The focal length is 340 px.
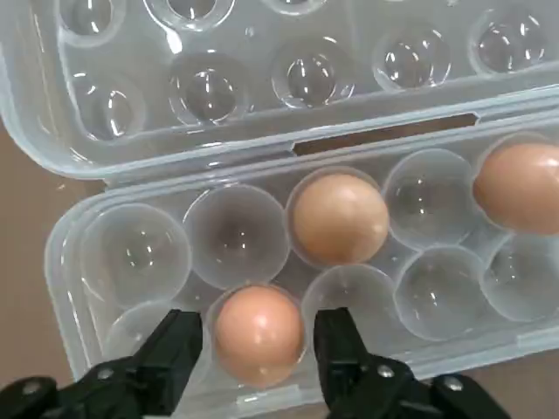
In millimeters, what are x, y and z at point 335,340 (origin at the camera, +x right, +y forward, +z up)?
(17, 109, -42)

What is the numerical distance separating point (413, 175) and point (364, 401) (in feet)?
0.368

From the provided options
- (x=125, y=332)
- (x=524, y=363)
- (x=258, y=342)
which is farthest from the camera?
(x=524, y=363)

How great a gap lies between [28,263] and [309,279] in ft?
0.465

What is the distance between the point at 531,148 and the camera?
0.505 ft

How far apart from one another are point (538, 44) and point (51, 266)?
244 millimetres

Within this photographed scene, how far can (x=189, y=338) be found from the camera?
0.374 feet

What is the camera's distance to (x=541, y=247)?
17.5 centimetres

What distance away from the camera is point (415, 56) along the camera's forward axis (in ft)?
0.525

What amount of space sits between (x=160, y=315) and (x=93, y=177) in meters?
0.071

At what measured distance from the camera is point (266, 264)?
0.163 m

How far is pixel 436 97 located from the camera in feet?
0.522

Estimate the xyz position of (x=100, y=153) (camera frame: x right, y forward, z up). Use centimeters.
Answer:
(-8.0, 14.8, 2.7)

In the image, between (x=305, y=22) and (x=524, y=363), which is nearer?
(x=305, y=22)

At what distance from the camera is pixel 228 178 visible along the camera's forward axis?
15.0 centimetres

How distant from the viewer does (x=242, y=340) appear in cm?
14.0

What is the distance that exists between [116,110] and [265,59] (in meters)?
0.072

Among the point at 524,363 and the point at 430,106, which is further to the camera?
the point at 524,363

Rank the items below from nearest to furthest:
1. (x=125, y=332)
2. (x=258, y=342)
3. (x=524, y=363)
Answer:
(x=258, y=342)
(x=125, y=332)
(x=524, y=363)

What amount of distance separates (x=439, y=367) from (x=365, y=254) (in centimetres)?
6.8

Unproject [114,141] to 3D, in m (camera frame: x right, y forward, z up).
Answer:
(-0.075, 0.151, 0.032)

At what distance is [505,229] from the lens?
16.5 cm

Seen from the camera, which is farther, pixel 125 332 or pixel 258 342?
pixel 125 332
